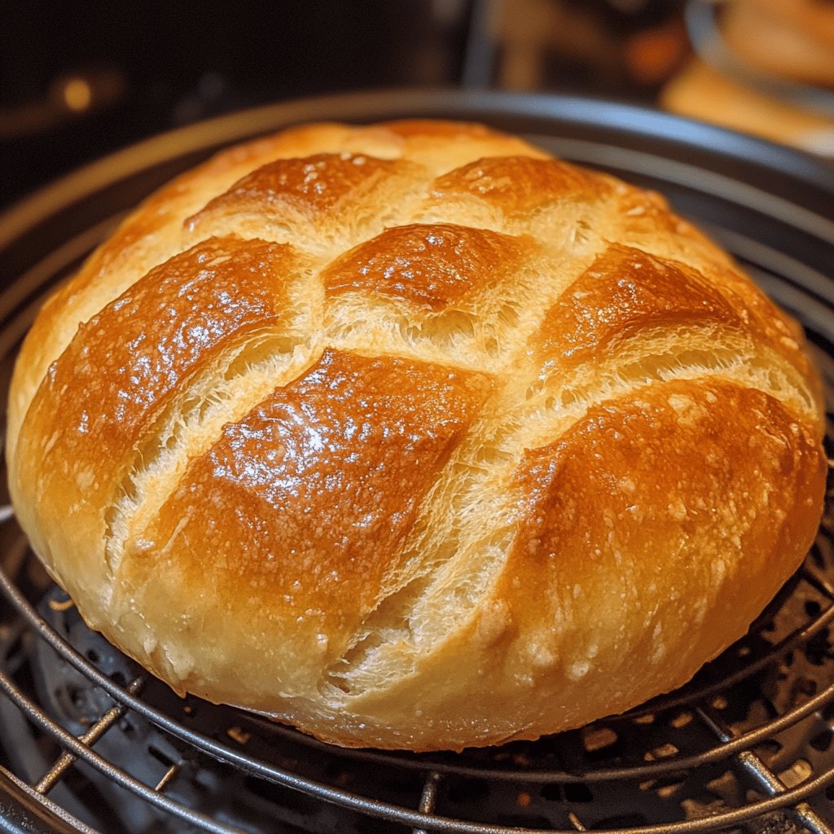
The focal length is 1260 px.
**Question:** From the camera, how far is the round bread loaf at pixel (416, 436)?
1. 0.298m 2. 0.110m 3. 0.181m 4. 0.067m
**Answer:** 1.

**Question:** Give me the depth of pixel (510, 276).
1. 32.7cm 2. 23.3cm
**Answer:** 1.

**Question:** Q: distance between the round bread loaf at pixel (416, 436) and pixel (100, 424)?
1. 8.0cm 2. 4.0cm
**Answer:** 1.

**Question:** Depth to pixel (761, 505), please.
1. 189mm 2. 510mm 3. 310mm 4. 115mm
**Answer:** 3.

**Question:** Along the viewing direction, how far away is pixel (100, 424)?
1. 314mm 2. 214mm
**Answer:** 1.

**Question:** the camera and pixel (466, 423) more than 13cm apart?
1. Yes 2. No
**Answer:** 1.

